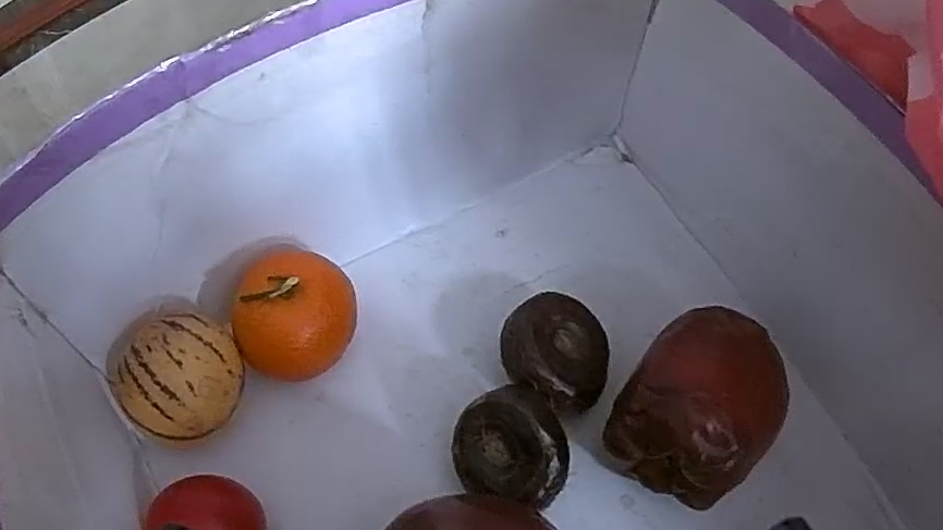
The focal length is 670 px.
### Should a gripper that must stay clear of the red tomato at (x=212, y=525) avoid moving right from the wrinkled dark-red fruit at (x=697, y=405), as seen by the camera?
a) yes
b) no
b

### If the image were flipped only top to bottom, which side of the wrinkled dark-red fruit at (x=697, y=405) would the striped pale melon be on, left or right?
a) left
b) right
a

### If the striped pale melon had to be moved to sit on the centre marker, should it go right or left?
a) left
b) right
b

